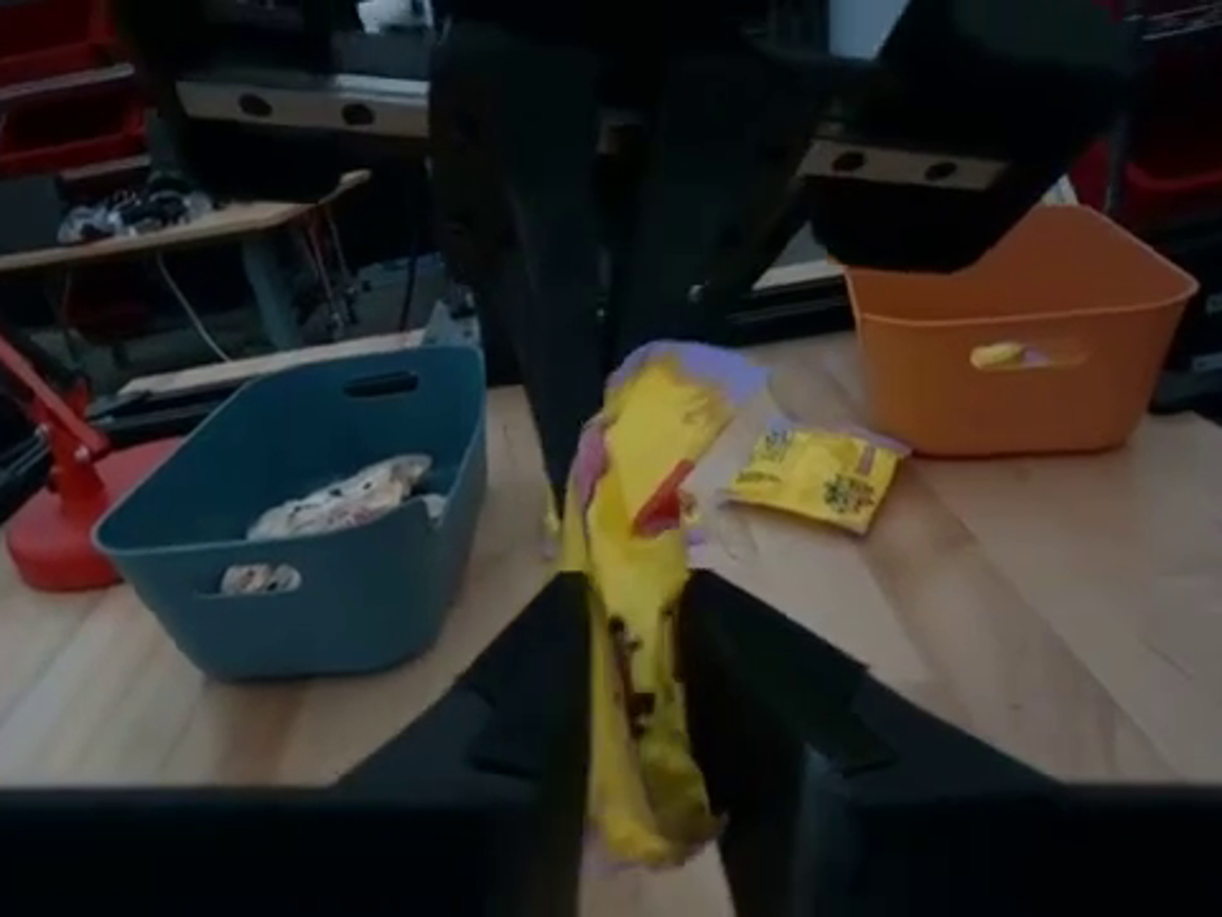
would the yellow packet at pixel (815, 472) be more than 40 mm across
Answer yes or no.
yes
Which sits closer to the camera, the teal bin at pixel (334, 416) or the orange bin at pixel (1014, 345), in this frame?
the orange bin
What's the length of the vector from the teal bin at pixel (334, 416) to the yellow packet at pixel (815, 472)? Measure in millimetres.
276 mm
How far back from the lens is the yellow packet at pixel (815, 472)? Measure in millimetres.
408 mm
